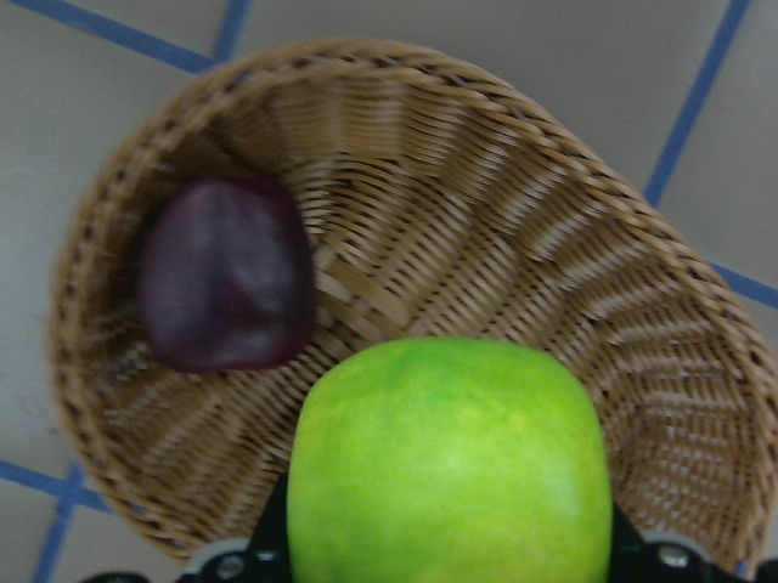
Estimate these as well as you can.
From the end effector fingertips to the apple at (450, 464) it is 40 millimetres.
